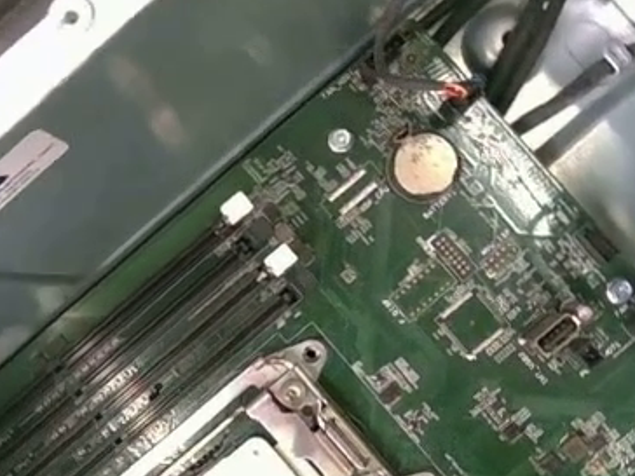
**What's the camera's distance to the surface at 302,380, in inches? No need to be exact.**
9 inches.

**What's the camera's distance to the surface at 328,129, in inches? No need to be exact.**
9 inches.

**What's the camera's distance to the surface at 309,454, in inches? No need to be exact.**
8 inches.

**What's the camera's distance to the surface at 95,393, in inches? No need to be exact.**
9 inches.

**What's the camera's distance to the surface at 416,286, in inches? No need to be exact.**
9 inches.

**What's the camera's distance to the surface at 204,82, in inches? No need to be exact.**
6 inches.

